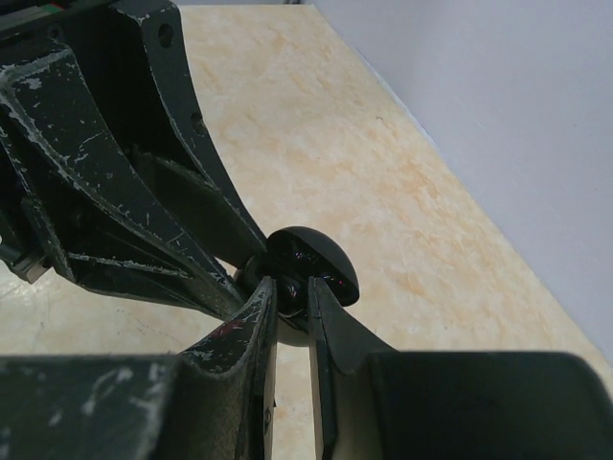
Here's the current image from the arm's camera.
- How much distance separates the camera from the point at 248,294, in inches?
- 6.1 inches.
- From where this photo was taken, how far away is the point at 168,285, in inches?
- 6.3 inches.
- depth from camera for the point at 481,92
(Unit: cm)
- 59.4 centimetres.
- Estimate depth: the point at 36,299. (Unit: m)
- 0.323 metres.
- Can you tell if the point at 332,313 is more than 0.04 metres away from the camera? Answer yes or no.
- Yes.
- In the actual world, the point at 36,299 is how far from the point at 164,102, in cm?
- 28.8 centimetres.
